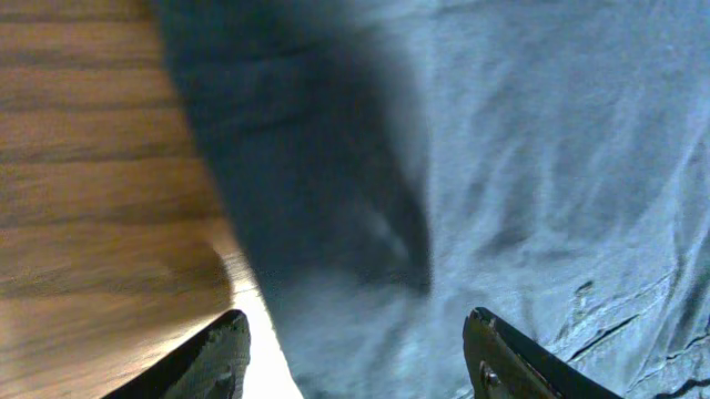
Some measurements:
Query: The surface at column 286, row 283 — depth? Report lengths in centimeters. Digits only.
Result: 11.1
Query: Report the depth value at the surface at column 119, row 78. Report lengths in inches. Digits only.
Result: 3.4
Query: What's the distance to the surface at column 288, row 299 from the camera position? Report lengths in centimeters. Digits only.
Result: 11.2
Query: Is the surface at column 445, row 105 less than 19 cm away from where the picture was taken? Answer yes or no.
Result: Yes
